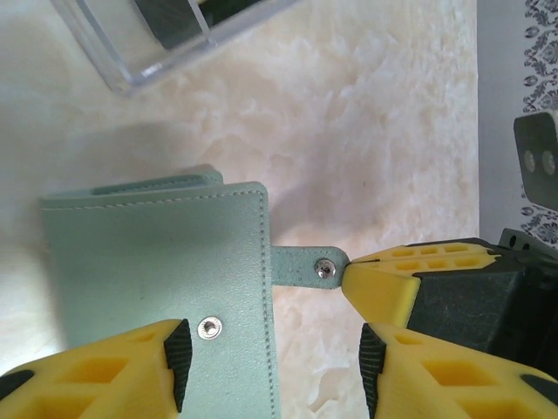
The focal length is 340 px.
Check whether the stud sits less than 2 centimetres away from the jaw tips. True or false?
False

